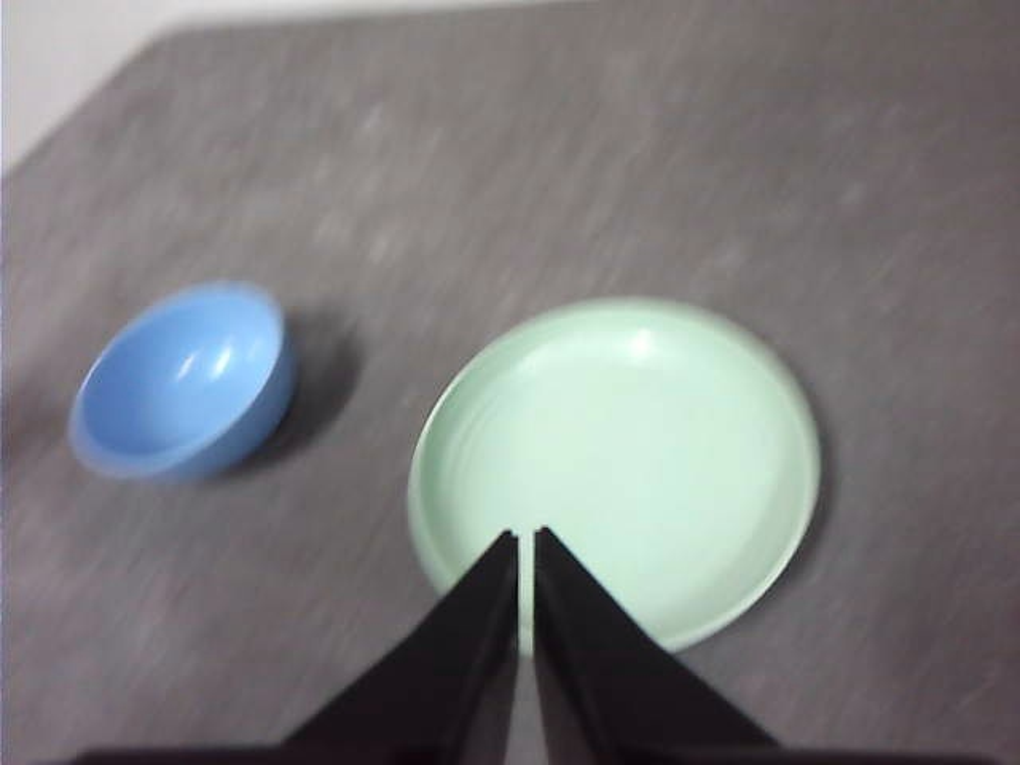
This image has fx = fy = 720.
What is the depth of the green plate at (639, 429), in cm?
35.5
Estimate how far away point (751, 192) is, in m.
0.47
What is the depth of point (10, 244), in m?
0.68
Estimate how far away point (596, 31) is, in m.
0.63
